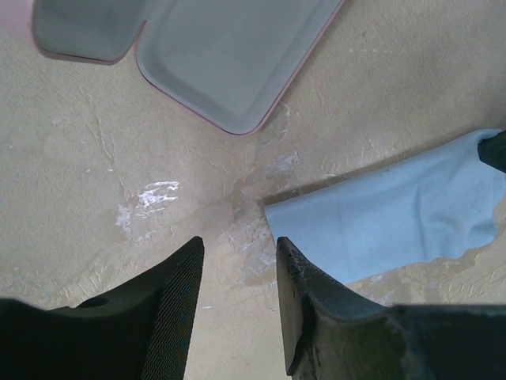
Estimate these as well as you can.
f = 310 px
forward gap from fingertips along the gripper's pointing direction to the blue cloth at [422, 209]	3.7 cm
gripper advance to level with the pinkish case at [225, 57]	7.2 cm
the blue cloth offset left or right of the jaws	11.0 cm right
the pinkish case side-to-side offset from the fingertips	0.7 cm left
